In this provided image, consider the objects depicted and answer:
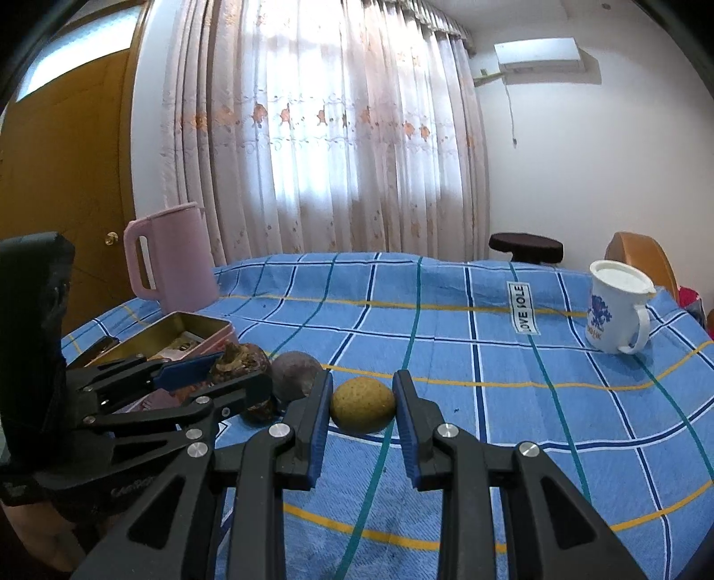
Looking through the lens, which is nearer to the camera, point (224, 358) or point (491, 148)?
point (224, 358)

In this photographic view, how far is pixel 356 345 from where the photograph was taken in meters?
0.323

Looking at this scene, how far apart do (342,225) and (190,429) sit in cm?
140.7

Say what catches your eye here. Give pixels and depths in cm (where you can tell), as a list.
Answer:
- dark stool (527,246): 164.0 cm
- pink jug (172,263): 43.7 cm
- purple round fruit (295,375): 21.7 cm
- white mug (618,308)
- yellow-brown oval fruit (363,404): 10.1 cm

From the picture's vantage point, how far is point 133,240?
0.376 meters

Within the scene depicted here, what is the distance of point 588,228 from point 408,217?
1.573m

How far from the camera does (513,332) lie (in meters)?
0.315

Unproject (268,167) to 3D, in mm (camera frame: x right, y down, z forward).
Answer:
(-400, -609, 1043)

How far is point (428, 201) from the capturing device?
176.9 cm

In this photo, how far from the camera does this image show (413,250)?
69.46 inches

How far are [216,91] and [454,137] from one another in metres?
1.702

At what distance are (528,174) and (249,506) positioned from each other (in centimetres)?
263.0

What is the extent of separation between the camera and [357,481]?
161 mm

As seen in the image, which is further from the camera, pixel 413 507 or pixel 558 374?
pixel 558 374

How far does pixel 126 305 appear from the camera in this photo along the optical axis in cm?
45.6

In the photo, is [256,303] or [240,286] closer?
[256,303]

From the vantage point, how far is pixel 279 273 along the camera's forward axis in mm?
510

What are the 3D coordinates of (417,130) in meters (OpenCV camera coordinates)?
(0.386, -1.182, 1.524)
